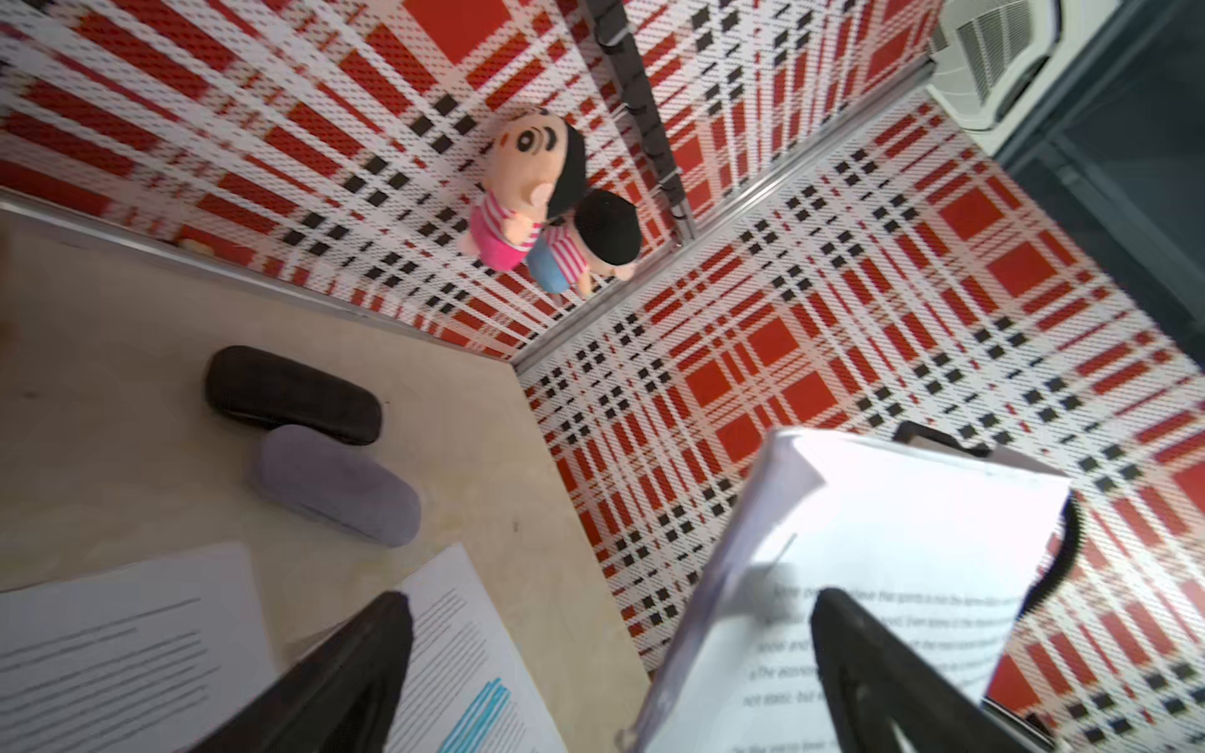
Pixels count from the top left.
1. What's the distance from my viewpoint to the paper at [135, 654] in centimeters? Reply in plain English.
Depth: 24.9 cm.
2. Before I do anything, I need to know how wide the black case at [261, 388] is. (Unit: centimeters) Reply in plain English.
roughly 5.6 cm
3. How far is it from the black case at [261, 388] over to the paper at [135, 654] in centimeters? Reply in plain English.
Straight line: 18.6 cm.
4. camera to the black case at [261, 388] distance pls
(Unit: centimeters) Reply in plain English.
That's 36.5 cm.
